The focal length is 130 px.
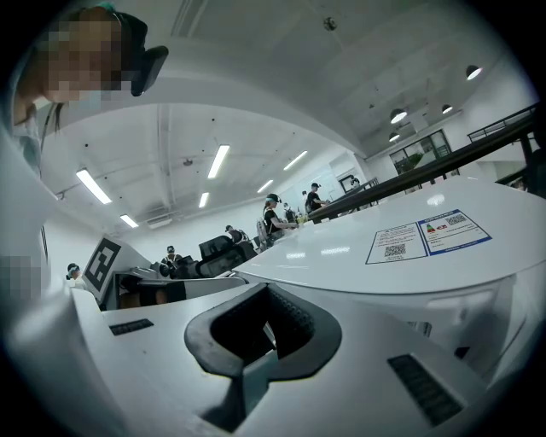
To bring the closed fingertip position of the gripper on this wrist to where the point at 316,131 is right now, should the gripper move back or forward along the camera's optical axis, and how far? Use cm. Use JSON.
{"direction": "forward", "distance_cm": 174.1}

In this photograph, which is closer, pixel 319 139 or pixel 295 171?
pixel 319 139

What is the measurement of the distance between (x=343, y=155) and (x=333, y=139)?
2040 mm

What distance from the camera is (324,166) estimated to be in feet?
14.18

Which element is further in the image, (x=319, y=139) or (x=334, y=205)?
(x=319, y=139)

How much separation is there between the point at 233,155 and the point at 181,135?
154.7 centimetres

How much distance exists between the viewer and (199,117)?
1.95 m

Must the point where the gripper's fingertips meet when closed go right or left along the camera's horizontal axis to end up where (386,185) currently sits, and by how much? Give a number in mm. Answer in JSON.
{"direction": "right", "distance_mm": 550}

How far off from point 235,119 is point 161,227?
14.525ft

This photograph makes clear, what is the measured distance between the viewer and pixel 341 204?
2.361 ft

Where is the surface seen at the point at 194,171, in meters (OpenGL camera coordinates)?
(-2.211, 1.387, -3.238)

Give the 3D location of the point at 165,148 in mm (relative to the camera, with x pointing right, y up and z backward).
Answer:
(-2314, 1527, -2094)

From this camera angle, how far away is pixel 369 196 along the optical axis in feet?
1.81

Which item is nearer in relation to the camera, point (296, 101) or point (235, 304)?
point (235, 304)

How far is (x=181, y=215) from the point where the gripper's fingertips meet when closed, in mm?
5349

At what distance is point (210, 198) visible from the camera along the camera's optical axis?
4624 millimetres

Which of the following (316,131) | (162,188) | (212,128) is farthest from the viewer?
(162,188)

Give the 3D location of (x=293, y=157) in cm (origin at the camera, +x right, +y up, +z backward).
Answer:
(83.1, 236.3, -457.9)

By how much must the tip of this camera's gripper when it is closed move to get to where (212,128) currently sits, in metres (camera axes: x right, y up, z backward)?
(-1.307, 2.074, -2.249)

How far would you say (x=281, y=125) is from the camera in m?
3.01

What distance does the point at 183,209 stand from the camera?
4.21 meters

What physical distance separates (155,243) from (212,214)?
7.919 feet

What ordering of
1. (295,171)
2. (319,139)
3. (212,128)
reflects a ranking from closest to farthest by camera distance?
1. (212,128)
2. (319,139)
3. (295,171)

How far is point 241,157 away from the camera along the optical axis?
3638 millimetres

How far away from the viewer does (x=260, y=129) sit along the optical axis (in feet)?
9.65

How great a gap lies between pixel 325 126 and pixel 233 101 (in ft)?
5.39

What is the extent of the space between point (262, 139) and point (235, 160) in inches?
40.06
